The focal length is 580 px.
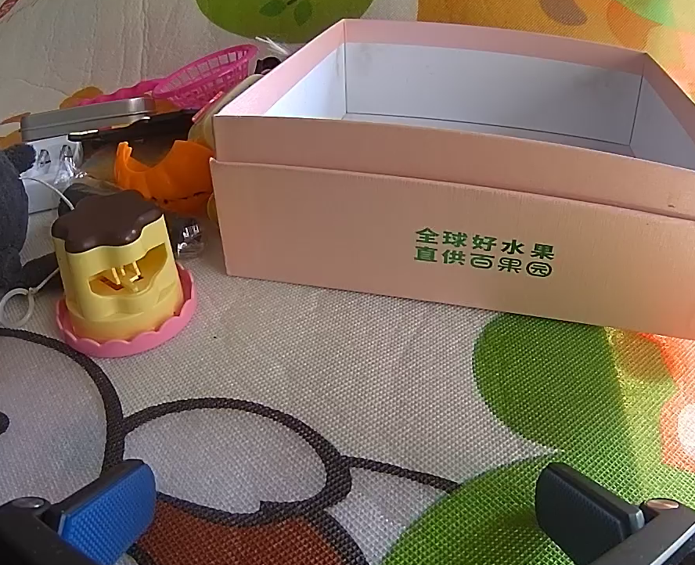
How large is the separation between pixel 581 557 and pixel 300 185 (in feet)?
0.49

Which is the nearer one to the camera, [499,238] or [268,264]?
[499,238]

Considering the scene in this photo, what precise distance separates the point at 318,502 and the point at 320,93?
237mm

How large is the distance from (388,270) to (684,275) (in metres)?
0.11

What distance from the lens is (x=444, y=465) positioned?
0.16 meters

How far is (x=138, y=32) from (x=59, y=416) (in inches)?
16.18

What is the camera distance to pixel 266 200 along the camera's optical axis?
208 millimetres

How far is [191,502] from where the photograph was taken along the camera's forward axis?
0.15 m

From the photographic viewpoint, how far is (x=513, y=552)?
0.13m

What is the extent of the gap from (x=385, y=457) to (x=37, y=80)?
53.2cm

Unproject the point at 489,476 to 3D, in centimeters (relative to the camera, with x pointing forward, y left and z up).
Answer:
(15.5, -4.0, -5.4)

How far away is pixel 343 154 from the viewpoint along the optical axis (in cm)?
19.4

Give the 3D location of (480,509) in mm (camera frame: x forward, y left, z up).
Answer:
(145, -36, -60)

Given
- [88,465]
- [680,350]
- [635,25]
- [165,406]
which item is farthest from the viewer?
[635,25]

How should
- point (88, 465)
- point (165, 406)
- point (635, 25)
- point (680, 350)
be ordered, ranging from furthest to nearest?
point (635, 25) → point (680, 350) → point (165, 406) → point (88, 465)

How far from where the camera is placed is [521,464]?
0.517ft

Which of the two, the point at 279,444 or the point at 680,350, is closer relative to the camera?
the point at 279,444

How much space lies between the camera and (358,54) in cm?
35.5

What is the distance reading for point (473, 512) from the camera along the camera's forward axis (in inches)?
5.70

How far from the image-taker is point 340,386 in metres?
0.18

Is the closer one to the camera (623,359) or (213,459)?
(213,459)

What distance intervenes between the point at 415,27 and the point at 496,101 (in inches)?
2.73

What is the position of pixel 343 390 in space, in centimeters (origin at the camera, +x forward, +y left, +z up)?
(18.3, 0.1, -3.4)
